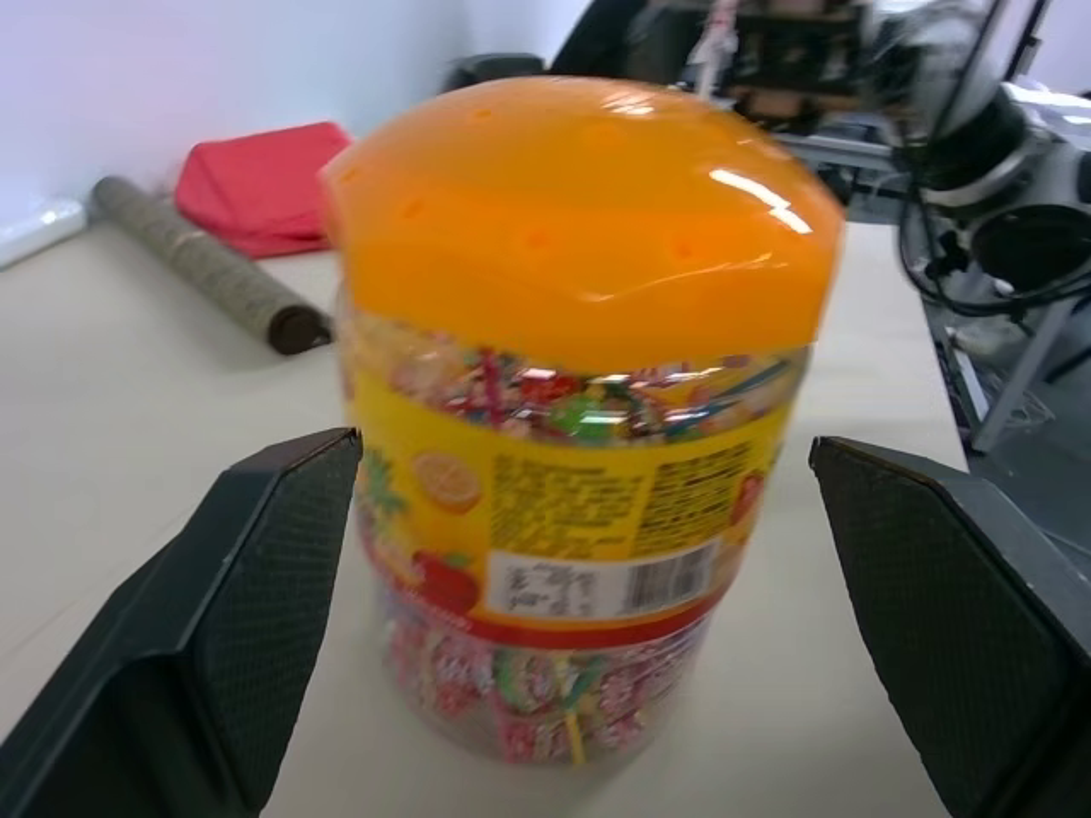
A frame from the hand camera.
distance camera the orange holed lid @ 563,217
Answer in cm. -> 12.4 centimeters
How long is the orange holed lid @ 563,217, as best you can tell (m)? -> 0.118 meters
